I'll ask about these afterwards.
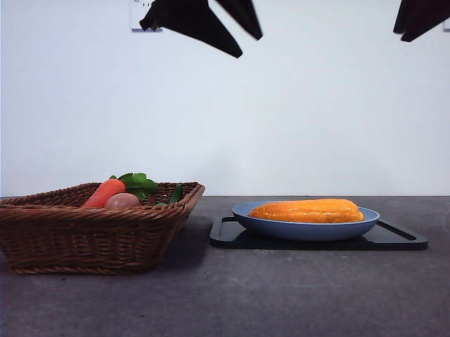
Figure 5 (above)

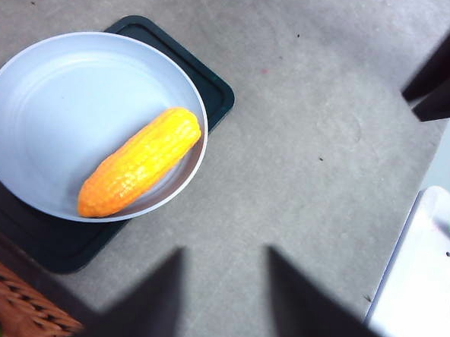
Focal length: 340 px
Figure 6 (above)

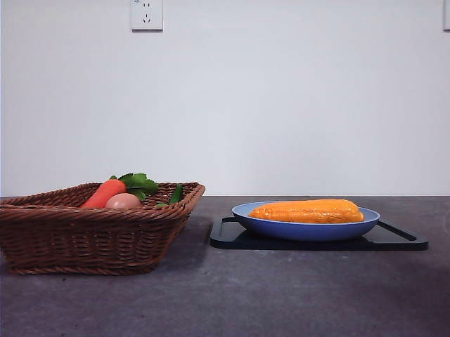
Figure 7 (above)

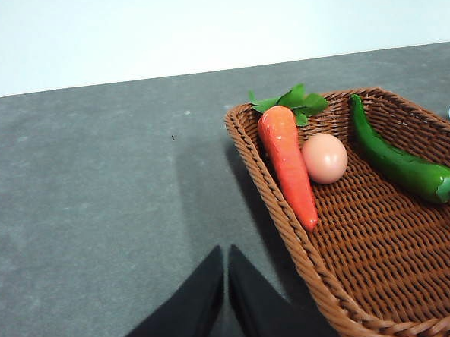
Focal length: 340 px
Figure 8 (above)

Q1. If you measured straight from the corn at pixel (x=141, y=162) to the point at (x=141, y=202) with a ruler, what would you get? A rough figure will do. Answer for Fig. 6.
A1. About 0.04m

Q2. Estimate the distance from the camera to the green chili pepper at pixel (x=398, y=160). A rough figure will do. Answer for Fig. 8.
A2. About 0.33m

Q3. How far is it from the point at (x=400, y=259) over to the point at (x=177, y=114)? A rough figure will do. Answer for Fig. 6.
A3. About 0.30m

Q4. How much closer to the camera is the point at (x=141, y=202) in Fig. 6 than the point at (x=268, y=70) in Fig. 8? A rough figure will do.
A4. 0.39m

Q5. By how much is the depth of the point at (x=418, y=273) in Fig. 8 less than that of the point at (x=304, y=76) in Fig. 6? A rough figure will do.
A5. 0.22m

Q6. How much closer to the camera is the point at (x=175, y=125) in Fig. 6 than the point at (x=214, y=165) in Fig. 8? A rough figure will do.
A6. 0.09m

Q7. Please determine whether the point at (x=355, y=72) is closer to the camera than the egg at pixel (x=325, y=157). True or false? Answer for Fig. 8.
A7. False

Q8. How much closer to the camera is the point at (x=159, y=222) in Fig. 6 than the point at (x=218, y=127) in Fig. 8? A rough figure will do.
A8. 0.16m

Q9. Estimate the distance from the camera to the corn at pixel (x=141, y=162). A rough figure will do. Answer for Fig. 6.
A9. About 0.30m

